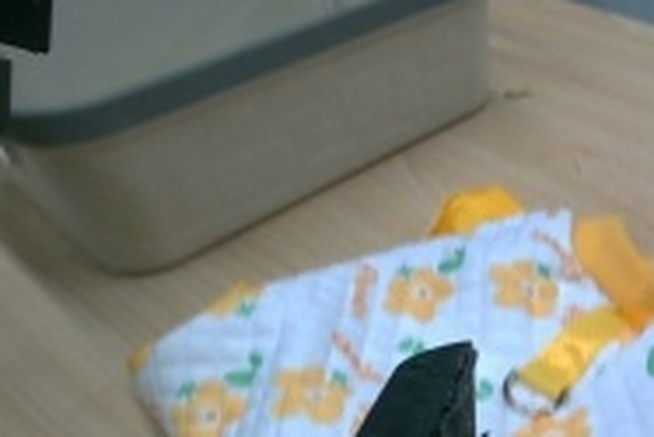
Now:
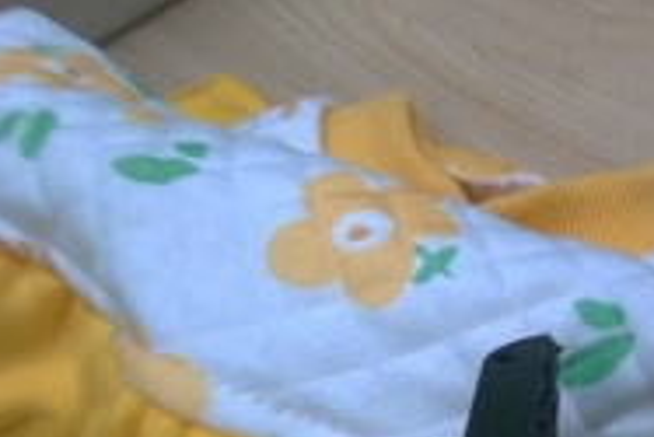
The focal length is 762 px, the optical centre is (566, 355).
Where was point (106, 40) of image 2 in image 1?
[295, 203]
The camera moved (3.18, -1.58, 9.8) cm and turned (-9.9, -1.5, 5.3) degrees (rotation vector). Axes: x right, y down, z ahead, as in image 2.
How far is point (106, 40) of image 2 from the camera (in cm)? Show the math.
Match in image 1: (295, 203)
Lens distortion: small
Without the rotation = (295, 203) rotated by (9.9, 1.5, -5.3) degrees = (285, 89)
Parallax in x = 285 − 106 = 179 px
Pixels from centre = 285 − 566 = -281 px
Depth = (focal length × move right − pixels from centre × move ahead) / parallax = (762 × 3.18 − (-281) × 9.8) / 179 = (2423.16 − (-2753.8)) / 179 = 5176.96 / 179 = 28.9 cm
